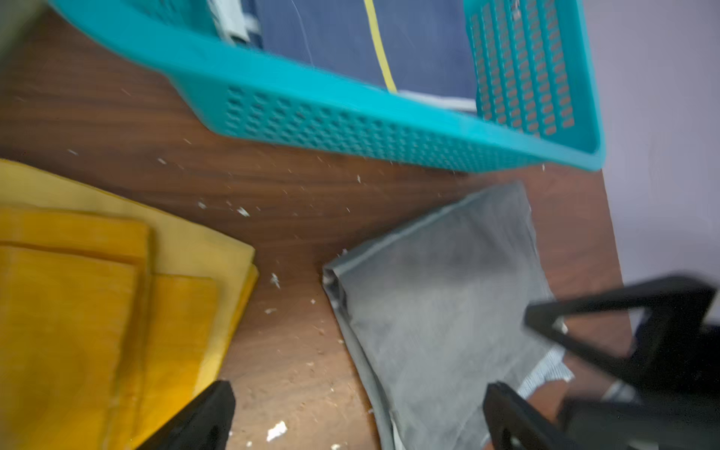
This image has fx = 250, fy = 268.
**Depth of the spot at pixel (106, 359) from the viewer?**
0.123 metres

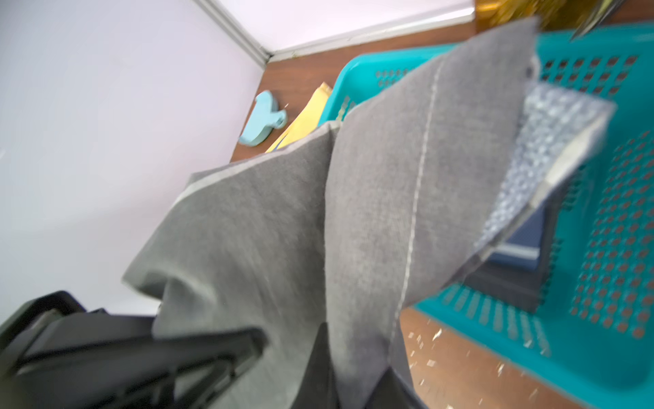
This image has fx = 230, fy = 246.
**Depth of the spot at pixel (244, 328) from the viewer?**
0.111 metres

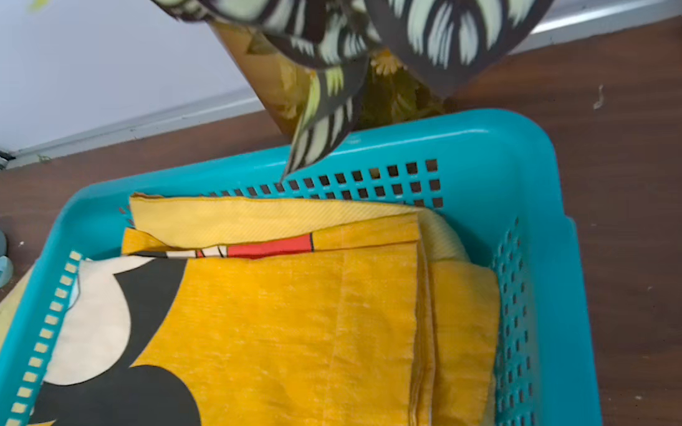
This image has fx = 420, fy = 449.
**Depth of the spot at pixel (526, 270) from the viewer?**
0.204 metres

